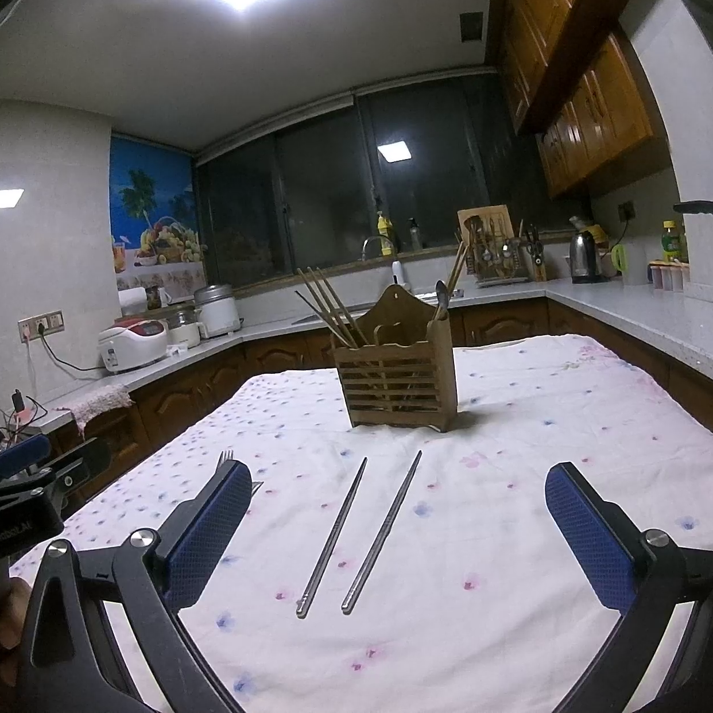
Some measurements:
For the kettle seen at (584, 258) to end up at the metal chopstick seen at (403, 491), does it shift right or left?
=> left
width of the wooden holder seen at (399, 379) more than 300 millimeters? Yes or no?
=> no
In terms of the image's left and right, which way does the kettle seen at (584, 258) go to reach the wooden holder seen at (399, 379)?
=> left
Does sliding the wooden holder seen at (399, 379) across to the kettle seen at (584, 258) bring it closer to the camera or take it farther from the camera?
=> farther
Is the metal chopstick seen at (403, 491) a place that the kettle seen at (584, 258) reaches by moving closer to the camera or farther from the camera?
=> closer
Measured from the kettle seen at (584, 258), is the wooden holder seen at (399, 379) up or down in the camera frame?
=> down
